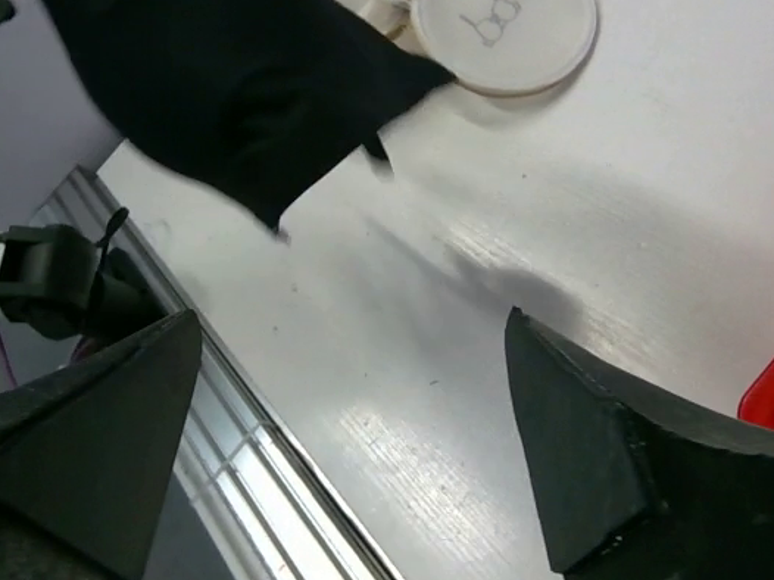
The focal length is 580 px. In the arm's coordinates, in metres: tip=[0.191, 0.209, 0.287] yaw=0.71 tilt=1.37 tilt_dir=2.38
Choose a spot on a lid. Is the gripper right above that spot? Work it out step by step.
Lid: at (503, 12)
Where the gripper would land: (568, 457)
Offset right in the picture ≈ 0.006 m, after correcting for the viewing angle (in raw pixels, the point is left of the landing spot)
Offset up in the picture ≈ 0.369 m
Picture right, in the arm's axes = (cos(yaw), sin(yaw)) = (cos(0.71), sin(0.71)) = (0.758, 0.652)
Picture up, in the arm's axes = (-sin(yaw), cos(yaw)) = (-0.652, 0.758)
Move = offset right · picture right + offset up · picture up = 0.006 · (0.758, 0.652) + 0.369 · (-0.652, 0.758) = (-0.236, 0.284) m
Goal = tip + move = (0.191, 0.209) + (-0.236, 0.284) = (-0.045, 0.493) m
Length of the move = √((-0.236)² + 0.284²) = 0.369 m
Lined up (within 0.02 m)? 0.369 ≥ 0.02, so no
